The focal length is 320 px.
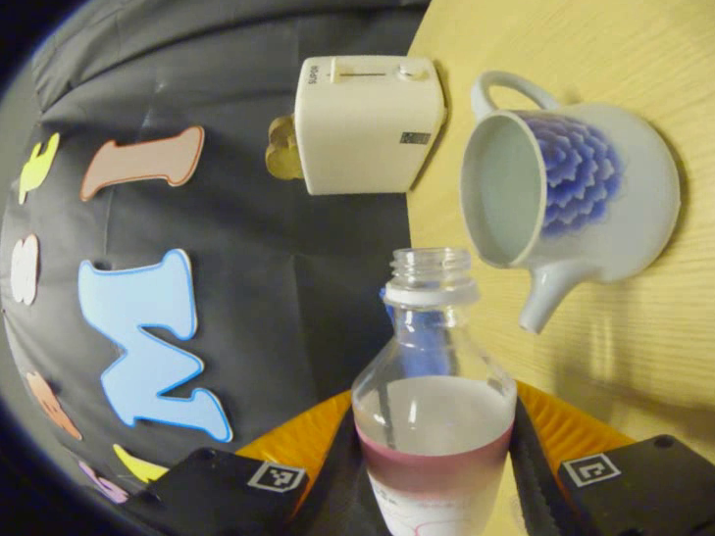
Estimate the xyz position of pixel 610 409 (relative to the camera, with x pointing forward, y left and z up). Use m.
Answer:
(0.106, -0.123, -0.087)

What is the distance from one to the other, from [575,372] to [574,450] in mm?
90

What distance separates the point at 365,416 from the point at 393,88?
294 millimetres

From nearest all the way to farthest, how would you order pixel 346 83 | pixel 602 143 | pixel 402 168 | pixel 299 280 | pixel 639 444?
pixel 639 444 → pixel 602 143 → pixel 346 83 → pixel 402 168 → pixel 299 280

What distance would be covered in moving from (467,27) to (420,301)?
0.950ft

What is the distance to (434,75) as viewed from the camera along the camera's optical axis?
0.255 metres

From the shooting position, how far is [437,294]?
0.099 meters

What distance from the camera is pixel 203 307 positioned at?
1.417 ft

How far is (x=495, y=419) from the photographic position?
0.286ft

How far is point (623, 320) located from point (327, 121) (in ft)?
0.931

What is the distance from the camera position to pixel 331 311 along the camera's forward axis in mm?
449

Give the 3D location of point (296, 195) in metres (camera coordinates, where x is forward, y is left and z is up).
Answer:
(0.469, 0.097, 0.125)

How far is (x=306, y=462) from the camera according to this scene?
0.083 m

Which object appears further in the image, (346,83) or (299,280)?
(299,280)

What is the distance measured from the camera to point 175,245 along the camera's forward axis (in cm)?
44.0

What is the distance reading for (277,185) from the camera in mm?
469

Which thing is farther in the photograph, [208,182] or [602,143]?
[208,182]

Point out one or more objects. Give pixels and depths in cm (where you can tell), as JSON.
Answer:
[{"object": "toaster", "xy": [365, 124], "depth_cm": 26.6}, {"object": "teapot", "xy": [581, 198]}, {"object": "water bottle", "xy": [432, 414]}]
